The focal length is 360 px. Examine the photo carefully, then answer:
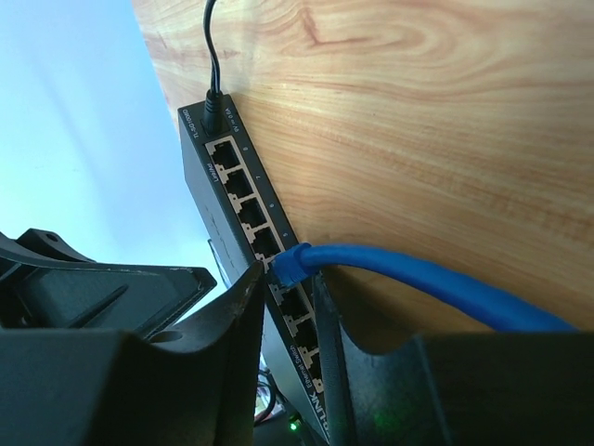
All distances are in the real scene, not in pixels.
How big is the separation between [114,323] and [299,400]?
0.097 meters

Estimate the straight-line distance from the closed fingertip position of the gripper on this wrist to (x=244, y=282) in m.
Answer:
0.037

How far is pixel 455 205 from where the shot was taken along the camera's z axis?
0.221 feet

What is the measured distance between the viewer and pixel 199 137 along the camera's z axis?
0.523 feet

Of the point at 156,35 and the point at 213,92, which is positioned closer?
the point at 213,92

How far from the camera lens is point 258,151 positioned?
16.3cm

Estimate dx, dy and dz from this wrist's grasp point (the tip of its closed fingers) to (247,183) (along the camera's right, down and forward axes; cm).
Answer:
(-1.9, -3.7, 1.3)

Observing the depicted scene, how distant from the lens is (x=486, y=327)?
0.231 feet

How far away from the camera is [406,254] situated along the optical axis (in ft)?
0.290

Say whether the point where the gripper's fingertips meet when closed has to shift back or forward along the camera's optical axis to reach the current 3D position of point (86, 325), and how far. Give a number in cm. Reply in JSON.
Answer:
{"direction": "forward", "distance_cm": 2.3}

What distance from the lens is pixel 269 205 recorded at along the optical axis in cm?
16.1

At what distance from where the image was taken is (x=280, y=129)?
130mm

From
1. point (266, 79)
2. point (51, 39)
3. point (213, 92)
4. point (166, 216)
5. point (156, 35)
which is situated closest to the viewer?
point (266, 79)

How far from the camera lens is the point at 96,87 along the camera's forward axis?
0.398m

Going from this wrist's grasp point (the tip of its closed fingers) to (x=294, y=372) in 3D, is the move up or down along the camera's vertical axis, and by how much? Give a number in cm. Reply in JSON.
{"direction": "down", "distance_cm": 4.5}

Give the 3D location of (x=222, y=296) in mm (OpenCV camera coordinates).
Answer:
(-20, 22, 103)

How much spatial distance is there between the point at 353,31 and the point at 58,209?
464mm

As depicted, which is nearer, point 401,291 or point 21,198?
point 401,291

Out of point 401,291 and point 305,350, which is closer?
point 401,291

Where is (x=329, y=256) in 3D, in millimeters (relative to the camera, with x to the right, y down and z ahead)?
(12, 12, 117)

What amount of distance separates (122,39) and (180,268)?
1.096ft

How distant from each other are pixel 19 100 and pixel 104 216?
154mm

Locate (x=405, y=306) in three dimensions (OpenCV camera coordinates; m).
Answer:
(0.031, 0.023, 0.098)

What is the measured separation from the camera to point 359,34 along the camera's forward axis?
0.073 m

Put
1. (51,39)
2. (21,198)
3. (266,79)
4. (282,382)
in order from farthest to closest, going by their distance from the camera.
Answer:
(21,198), (51,39), (282,382), (266,79)

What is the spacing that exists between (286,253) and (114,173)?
380 millimetres

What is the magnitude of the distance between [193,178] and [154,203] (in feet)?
1.019
